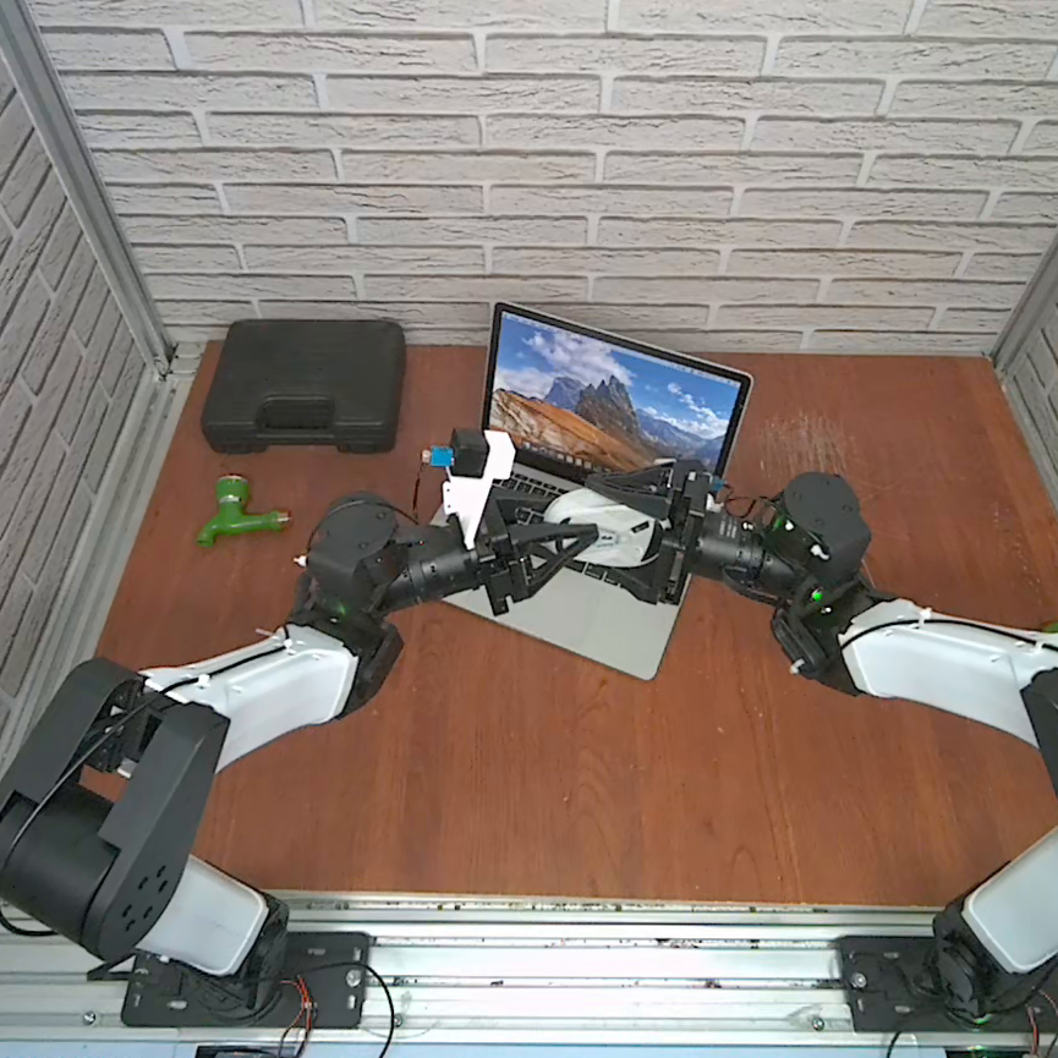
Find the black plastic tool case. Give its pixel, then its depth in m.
(275, 374), 1.131 m
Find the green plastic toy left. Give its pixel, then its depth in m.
(234, 515), 1.043 m
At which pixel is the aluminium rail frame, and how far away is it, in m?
(563, 1004), 0.755 m
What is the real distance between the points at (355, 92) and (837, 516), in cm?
68.4
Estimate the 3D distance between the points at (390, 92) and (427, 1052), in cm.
92.2
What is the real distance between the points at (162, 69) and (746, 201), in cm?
68.1
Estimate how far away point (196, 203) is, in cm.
108.4
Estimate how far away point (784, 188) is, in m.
1.074
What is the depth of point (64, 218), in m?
1.030
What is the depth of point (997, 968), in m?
0.639
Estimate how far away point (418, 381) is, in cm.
121.7
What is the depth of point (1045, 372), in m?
1.188
